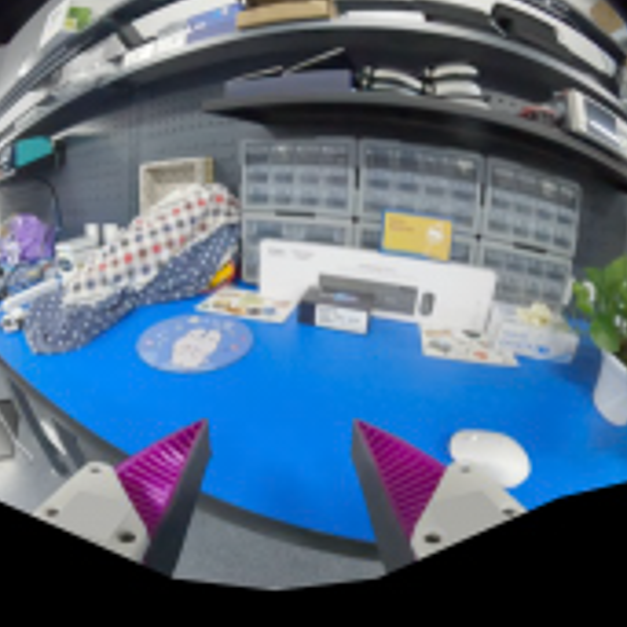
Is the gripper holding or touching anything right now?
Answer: No, nothing; it's open and empty.
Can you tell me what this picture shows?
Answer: A gripper with purple ribbed fingers faces a blue tabletop holding a white mouse, a round mat, boxes, patterned fabric and a potted plant, with clear drawers and shelves behind.
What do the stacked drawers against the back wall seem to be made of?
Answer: They seem to be made of clear, see-through plastic.
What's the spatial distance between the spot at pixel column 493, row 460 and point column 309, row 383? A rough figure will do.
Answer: They're about 288 mm apart.
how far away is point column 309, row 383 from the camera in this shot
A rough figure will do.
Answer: Approximately 475 mm.
